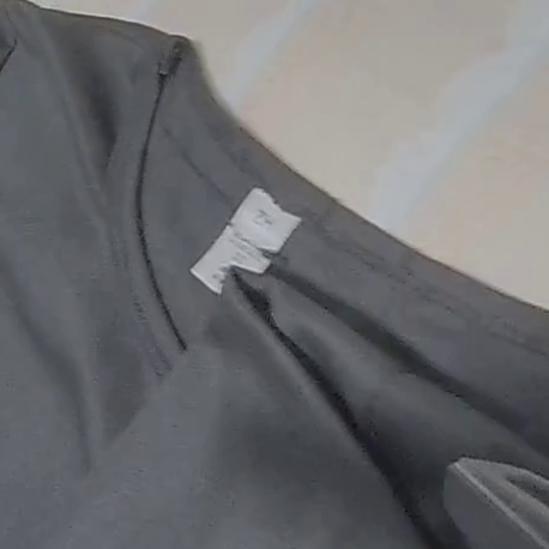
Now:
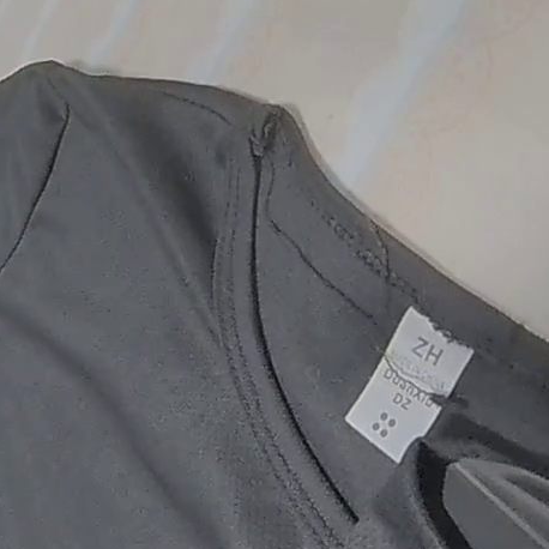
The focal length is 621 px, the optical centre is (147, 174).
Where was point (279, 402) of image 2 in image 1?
[144, 263]
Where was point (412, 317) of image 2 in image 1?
[257, 194]
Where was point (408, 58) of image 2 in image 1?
[291, 11]
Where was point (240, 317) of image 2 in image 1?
[125, 197]
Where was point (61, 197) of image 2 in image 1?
out of view
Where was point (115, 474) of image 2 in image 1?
out of view
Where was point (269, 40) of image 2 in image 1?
out of view
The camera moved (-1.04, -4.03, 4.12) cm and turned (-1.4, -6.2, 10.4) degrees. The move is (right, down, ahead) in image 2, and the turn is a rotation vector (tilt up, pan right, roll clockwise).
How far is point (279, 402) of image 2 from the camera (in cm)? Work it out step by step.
In image 1: (144, 263)
Lens distortion: too large to triangulate
Depth ≈ 16.3 cm
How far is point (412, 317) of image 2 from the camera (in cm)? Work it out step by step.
In image 1: (257, 194)
Lens distortion: too large to triangulate
Depth ≈ 14.0 cm
